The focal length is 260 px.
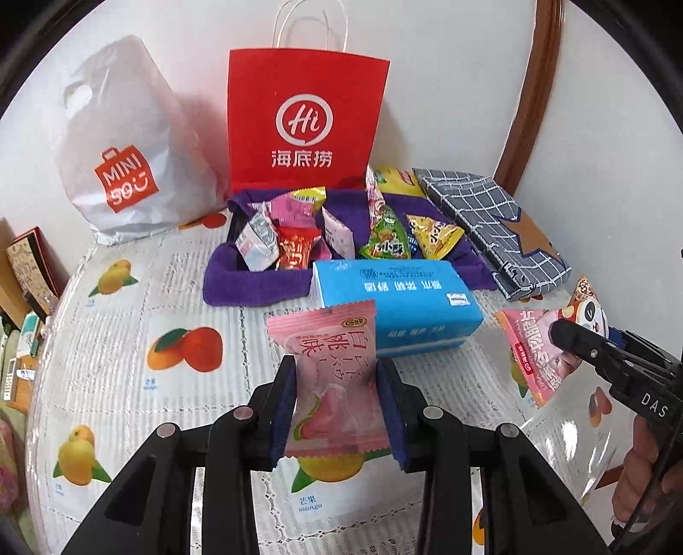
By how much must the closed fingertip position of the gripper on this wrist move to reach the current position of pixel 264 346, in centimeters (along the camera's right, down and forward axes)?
(-6.8, 1.2, 10.8)

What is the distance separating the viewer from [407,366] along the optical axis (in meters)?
0.243

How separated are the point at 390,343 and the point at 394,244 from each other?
0.500 feet

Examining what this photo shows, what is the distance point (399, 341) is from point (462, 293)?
0.276 feet

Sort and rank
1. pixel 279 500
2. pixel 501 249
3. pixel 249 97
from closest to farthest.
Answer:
pixel 279 500 < pixel 249 97 < pixel 501 249

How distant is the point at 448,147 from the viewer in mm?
516

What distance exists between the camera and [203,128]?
35.5 centimetres

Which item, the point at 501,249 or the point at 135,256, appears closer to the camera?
the point at 135,256

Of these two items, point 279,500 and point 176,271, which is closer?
point 279,500

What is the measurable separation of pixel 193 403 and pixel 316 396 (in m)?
0.151

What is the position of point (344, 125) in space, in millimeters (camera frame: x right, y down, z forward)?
(12, -259, 336)

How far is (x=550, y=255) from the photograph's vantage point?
39.8 cm

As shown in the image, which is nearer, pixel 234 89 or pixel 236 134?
pixel 234 89

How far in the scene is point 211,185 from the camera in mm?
359

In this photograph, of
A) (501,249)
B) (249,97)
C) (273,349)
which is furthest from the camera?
(501,249)

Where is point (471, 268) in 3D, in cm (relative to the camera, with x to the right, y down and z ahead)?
(17.6, -3.7, 31.1)

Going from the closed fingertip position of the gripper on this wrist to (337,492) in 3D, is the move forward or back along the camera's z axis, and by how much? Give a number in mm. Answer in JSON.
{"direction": "forward", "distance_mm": 23}

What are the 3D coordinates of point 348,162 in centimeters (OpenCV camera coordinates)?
(2.0, -21.7, 38.6)

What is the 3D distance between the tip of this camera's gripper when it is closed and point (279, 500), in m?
0.120

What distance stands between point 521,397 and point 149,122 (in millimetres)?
546

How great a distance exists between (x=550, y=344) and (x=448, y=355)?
0.129 meters

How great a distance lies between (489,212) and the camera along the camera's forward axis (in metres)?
0.476

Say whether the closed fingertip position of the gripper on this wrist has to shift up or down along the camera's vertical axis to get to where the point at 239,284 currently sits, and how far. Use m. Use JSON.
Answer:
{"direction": "up", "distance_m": 0.047}

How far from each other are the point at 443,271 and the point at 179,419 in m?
0.288

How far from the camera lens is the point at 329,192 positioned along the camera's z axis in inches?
16.15

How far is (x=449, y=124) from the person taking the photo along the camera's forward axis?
46.8 centimetres

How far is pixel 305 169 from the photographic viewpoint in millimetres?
382
